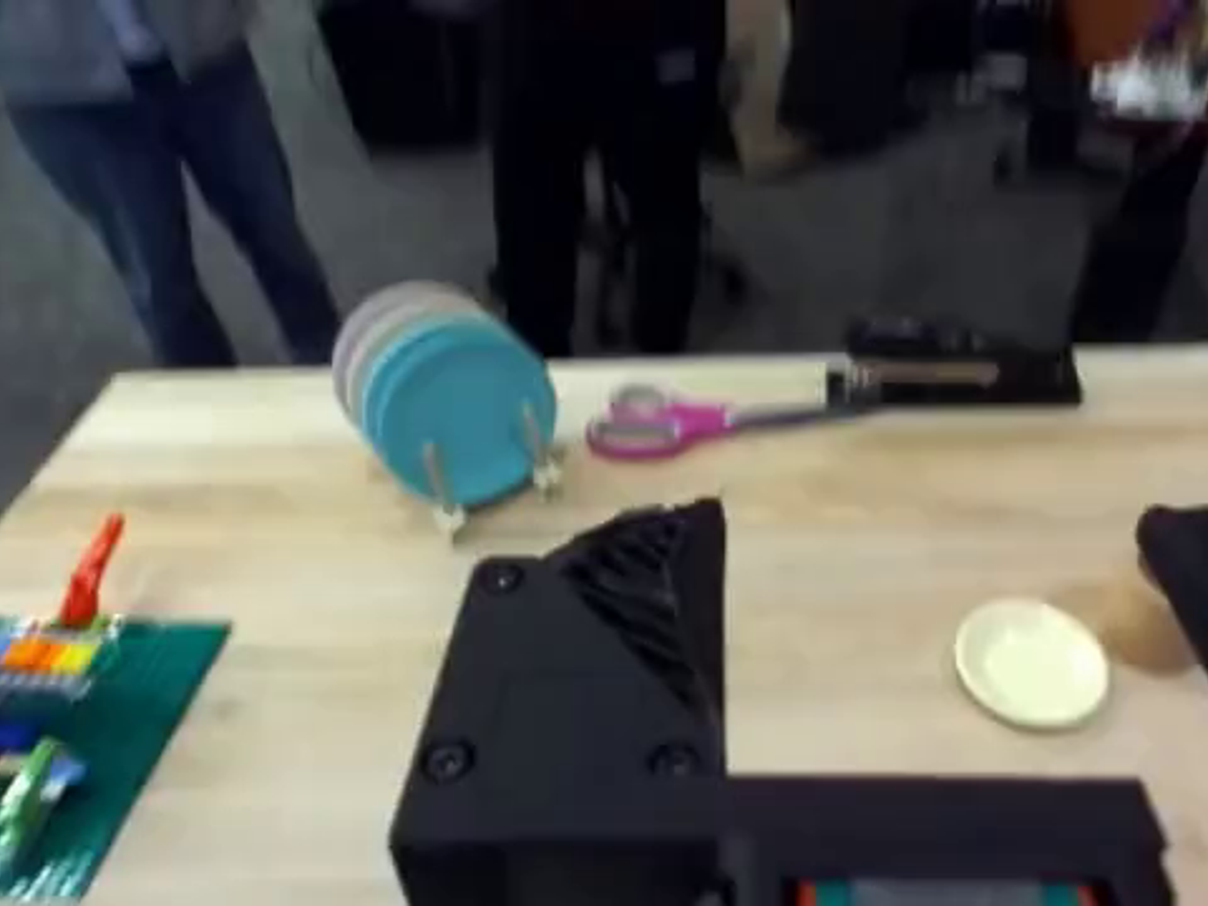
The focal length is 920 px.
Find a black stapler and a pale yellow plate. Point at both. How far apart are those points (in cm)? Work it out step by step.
Black stapler: at (927, 363), depth ≈ 64.8 cm
Pale yellow plate: at (1028, 655), depth ≈ 50.4 cm
Gap across the image ≈ 17.8 cm
Depth gap = 64.8 - 50.4 = 14.4 cm
Straight-line distance = sqrt(gap across the image^2 + depth gap^2) = sqrt(17.8^2 + 14.4^2) = 22.9 cm
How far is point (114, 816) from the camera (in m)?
0.455
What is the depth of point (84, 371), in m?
2.150
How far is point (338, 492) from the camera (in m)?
0.625
